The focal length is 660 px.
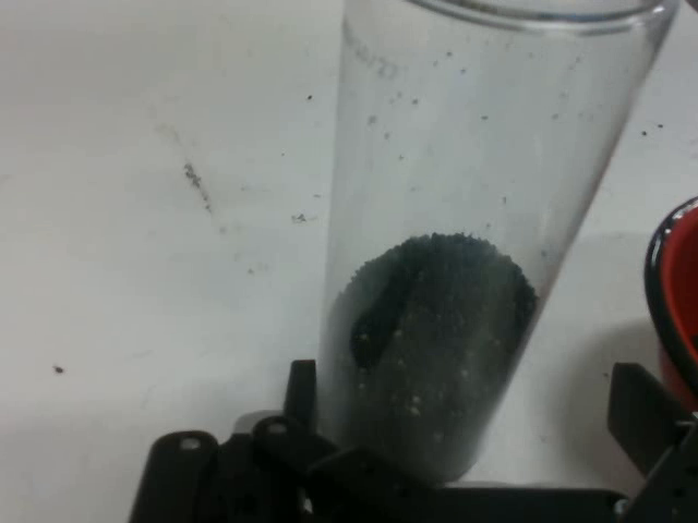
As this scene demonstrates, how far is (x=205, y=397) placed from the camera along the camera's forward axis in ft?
0.781

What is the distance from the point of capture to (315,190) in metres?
0.329

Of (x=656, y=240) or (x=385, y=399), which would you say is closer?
(x=385, y=399)

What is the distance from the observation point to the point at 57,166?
326mm

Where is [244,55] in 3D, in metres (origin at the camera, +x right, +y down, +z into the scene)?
(-0.066, -0.131, 0.419)

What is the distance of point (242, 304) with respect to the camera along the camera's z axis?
0.271 meters

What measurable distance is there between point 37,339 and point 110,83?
0.188 m

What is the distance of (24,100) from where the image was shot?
36.3 cm

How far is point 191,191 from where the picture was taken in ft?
1.052

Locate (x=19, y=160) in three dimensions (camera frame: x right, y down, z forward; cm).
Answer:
(-16.2, -5.0, 32.7)

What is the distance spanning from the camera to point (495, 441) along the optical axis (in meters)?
0.234

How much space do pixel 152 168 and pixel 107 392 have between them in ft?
0.437

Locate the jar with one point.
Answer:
(469, 196)

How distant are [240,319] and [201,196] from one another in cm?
8.1

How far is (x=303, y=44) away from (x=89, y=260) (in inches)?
8.84

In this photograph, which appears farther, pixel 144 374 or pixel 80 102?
pixel 80 102

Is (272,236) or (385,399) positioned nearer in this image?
(385,399)

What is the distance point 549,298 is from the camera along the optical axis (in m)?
0.287
